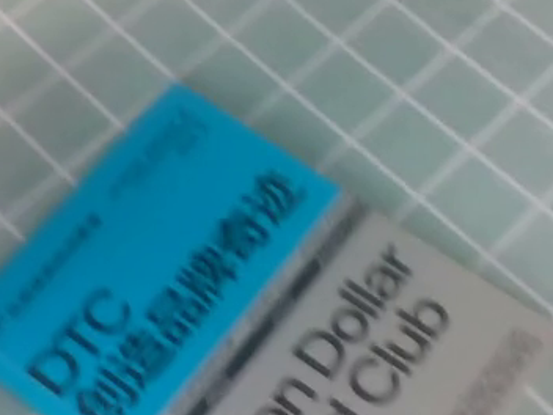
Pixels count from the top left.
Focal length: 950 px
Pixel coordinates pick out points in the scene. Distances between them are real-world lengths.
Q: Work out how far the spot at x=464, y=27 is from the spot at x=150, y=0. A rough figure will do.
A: I get 18 centimetres.
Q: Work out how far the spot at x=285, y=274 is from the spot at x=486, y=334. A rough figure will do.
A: I get 10 centimetres.
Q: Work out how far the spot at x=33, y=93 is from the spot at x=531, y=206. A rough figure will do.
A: I get 27 centimetres.
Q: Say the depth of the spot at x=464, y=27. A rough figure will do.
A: The spot at x=464, y=27 sits about 54 centimetres away.
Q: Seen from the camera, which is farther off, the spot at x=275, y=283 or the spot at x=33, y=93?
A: It's the spot at x=33, y=93.
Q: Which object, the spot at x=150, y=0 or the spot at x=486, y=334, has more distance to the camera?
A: The more distant is the spot at x=150, y=0.
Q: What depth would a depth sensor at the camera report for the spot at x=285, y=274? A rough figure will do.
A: The spot at x=285, y=274 sits about 45 centimetres away.
